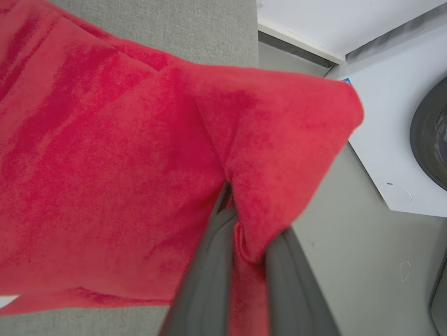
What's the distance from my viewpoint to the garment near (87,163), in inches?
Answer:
about 5.5 in
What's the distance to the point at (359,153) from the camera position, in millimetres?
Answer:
about 828 mm
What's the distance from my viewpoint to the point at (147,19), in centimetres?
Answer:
about 18.0 cm
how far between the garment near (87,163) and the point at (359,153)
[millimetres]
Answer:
about 915 mm
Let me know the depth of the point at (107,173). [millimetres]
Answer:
about 144 mm
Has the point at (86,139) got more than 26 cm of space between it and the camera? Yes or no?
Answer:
no
